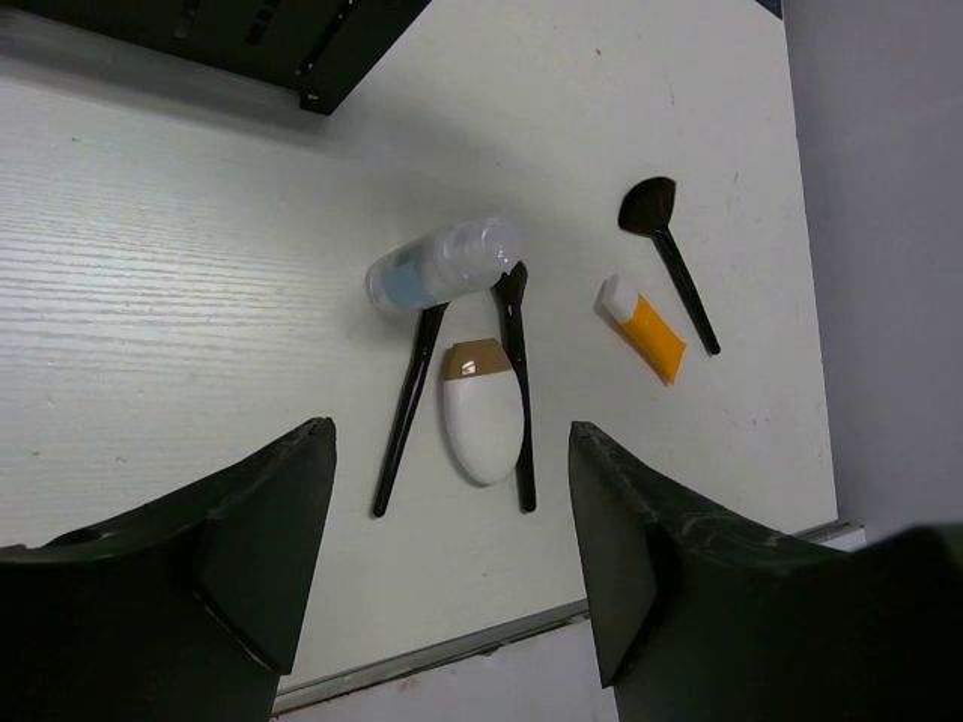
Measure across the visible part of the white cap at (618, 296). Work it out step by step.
True size ≈ 3.6 cm
Endpoints: (604, 283), (634, 312)
Apparent size = √((634 − 604)² + (312 − 283)²) = 42 px
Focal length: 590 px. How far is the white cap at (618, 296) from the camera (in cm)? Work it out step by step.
Depth = focal length × true size / apparent size = 590 × 3.6 / 42 = 50.6 cm
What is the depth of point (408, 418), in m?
0.380
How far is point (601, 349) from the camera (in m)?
0.504
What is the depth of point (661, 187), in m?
0.548
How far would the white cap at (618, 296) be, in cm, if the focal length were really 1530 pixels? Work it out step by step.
Depth = focal length × true size / apparent size = 1530 × 3.6 / 42 = 131.1 cm
